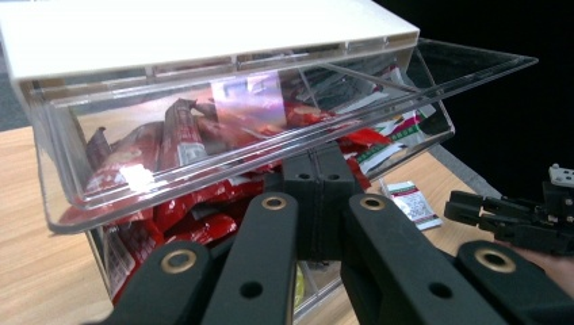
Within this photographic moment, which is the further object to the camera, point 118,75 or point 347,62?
point 347,62

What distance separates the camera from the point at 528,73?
104.5cm

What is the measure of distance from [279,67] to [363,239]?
0.141 metres

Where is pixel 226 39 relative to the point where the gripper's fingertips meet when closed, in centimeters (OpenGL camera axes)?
(-4.3, 7.5, -4.8)

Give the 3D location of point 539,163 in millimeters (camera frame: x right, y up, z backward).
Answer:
(968, -1, -1118)

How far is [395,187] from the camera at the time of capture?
47.7 centimetres

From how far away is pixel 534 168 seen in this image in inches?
44.94

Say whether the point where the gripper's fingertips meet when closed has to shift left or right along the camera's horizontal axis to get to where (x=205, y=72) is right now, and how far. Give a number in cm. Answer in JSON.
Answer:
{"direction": "left", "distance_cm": 5.3}

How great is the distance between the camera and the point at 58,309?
0.882 ft

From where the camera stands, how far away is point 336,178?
3.57 inches

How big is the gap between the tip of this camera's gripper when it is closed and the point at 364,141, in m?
0.043

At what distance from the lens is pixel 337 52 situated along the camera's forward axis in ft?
0.683

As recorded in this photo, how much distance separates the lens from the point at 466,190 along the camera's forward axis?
1.731 ft

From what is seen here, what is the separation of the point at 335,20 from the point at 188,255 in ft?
0.685

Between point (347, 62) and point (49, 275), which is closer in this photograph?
point (347, 62)

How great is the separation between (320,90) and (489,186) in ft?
4.776

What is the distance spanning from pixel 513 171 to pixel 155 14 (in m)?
1.458

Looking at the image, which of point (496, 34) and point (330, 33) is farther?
point (496, 34)

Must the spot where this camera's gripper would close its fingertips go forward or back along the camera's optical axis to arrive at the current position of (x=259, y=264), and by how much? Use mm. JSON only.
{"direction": "back", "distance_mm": 58}

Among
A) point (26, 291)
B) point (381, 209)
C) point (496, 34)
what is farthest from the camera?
point (496, 34)

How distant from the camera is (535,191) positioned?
3.825 ft

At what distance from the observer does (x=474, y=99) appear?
122.2cm

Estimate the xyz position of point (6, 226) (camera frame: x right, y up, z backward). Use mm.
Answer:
(-293, -67, -305)

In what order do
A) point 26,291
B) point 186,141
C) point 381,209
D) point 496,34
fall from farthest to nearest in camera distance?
point 496,34 > point 26,291 > point 186,141 > point 381,209

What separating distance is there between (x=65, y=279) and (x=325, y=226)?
12.43 inches

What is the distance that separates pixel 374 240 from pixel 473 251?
0.020m

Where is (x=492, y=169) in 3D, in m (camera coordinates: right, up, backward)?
(0.898, -0.031, -1.278)
